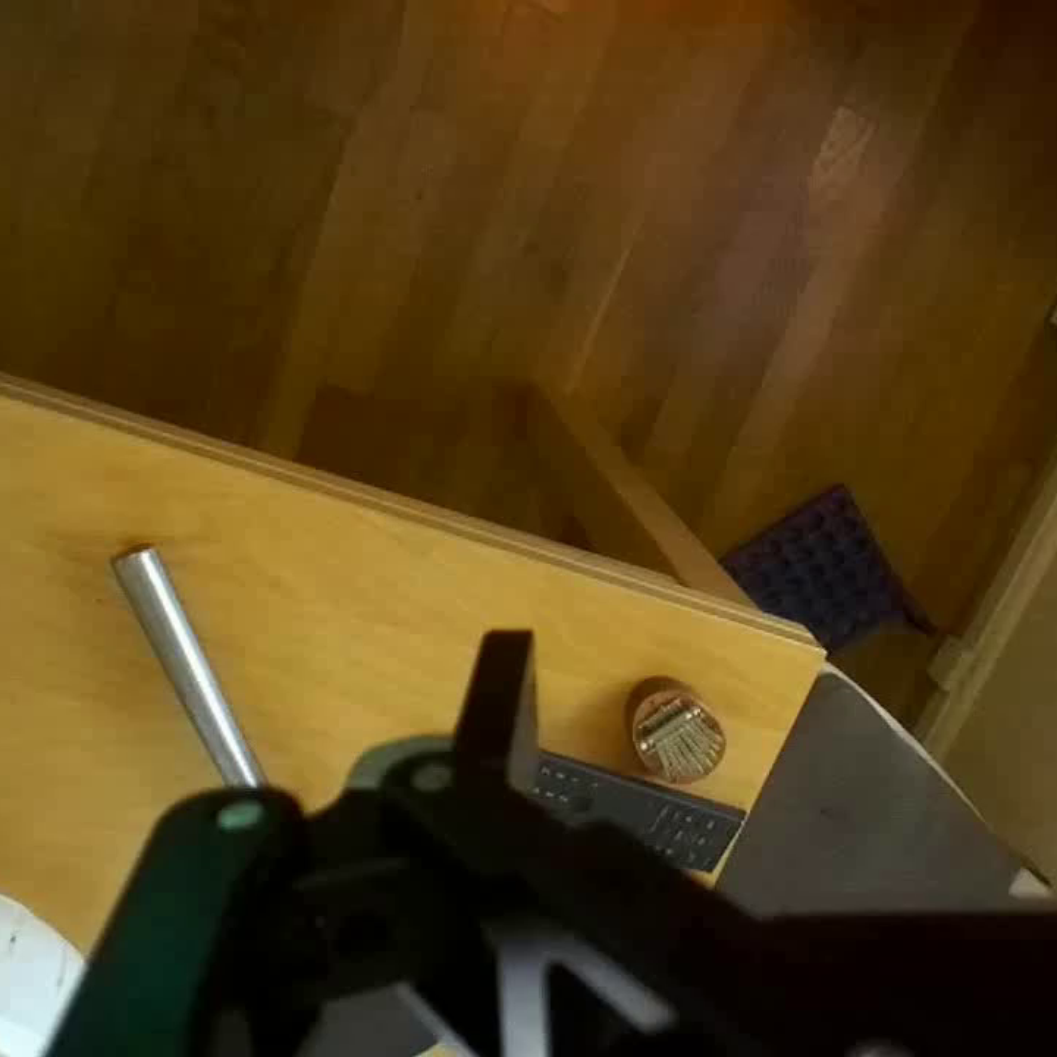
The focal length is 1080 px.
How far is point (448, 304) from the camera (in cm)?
130.5
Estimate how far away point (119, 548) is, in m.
0.53
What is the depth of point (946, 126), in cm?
138.1
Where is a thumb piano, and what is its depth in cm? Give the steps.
Position in the image: (681, 731)
Edge pixels: (638, 687), (706, 776)
Size in the image = √((706 - 638)² + (776 - 687)²) = 112 px
Actual size ≈ 6.6 cm
Distance from the camera = focal length × actual size / size in the image = 1080 × 6.6 / 112 = 63.6 cm
